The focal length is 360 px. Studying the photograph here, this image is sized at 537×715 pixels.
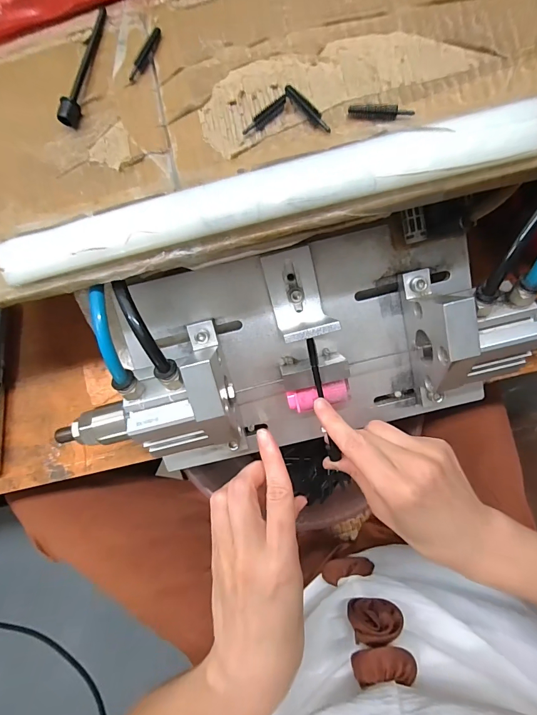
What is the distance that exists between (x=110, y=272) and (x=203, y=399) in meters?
0.092

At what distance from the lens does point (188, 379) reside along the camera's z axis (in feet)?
0.743

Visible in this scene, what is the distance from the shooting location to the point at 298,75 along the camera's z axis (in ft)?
0.671

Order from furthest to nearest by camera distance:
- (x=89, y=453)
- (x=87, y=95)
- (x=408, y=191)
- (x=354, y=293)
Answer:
(x=89, y=453), (x=354, y=293), (x=87, y=95), (x=408, y=191)

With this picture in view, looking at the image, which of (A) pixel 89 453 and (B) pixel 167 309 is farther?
(A) pixel 89 453

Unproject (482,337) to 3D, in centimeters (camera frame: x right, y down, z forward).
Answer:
(14.1, -1.3, 23.9)

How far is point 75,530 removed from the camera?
398mm

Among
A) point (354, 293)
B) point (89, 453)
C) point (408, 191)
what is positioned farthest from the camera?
point (89, 453)

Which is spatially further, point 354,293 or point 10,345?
point 10,345

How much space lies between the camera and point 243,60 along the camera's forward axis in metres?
0.208

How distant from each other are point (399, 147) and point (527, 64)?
0.287ft

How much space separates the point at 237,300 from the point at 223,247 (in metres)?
0.083

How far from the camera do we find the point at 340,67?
0.664 feet

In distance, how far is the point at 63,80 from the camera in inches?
8.35

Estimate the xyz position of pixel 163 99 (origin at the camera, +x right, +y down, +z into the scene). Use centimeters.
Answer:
(-6.1, -15.1, 21.2)

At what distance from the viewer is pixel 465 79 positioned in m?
0.194

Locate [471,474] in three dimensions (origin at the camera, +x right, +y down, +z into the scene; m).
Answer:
(0.251, 0.145, 0.447)

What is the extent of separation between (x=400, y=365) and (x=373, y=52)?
207 millimetres

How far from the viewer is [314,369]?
0.869 feet

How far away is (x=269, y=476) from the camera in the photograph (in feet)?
0.778

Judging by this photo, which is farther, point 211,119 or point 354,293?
point 354,293

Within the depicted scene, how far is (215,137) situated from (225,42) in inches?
2.23

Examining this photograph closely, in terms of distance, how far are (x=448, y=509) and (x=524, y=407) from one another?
0.546 meters
